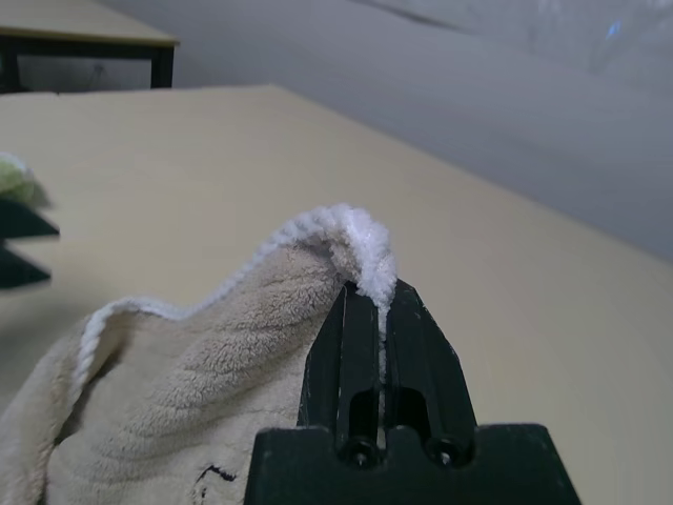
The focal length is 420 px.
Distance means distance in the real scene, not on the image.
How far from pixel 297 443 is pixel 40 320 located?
36.8cm

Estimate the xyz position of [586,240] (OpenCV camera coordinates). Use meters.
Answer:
(0.563, -0.026, 0.899)

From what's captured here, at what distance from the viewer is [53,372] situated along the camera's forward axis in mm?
219

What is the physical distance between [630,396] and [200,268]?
0.523 metres

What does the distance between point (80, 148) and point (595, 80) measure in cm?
109.9

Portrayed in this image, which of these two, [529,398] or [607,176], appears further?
[607,176]

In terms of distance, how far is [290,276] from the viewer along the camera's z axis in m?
0.133

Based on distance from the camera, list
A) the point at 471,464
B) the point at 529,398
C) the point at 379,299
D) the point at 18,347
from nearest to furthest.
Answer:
1. the point at 471,464
2. the point at 379,299
3. the point at 18,347
4. the point at 529,398

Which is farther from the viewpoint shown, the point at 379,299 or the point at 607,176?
the point at 607,176

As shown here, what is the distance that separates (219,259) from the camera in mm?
483

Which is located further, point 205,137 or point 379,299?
point 205,137

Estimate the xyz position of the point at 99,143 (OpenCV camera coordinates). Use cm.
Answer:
(-36.1, -17.0, 64.3)

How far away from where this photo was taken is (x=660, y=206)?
973mm

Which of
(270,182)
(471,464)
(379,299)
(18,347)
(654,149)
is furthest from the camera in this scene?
(654,149)

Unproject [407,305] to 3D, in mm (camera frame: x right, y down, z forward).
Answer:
(20, 14, 105)

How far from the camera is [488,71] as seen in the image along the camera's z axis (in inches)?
43.33

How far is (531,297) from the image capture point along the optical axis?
2.017ft

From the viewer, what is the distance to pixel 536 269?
0.697m

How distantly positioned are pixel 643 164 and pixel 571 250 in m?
0.362

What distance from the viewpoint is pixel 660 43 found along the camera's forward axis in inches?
35.12

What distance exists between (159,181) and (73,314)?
285mm

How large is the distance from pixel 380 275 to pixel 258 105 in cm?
104.0

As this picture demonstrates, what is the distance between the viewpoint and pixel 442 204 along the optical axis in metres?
0.827
